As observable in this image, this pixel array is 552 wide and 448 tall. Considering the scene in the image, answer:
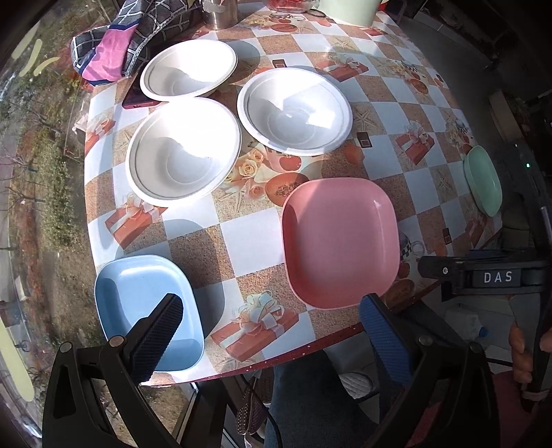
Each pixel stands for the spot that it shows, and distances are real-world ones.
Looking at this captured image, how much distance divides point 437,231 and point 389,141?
210 millimetres

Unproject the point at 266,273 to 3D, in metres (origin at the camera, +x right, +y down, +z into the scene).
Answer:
(-0.008, 0.056, 0.307)

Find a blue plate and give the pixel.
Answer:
(148, 310)

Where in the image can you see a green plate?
[483,179]

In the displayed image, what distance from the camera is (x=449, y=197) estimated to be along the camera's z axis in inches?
13.87

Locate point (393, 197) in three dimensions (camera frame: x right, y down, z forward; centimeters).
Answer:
(22.0, -6.6, 33.6)

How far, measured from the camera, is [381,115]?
13.74 inches

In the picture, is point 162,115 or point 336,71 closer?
point 162,115

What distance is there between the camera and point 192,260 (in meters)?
0.30

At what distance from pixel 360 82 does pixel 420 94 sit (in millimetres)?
213

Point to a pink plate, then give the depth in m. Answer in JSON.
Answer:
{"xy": [340, 243], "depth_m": 0.319}

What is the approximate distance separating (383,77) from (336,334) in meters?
0.58

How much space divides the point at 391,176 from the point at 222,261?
0.33m

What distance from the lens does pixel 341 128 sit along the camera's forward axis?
0.29m

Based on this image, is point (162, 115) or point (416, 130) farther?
point (416, 130)

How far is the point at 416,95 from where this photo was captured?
0.37 metres

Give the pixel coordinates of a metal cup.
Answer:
(220, 13)

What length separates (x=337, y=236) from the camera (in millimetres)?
320

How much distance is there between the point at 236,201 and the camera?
1.024 ft

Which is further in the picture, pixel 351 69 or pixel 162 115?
pixel 351 69

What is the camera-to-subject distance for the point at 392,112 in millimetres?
353
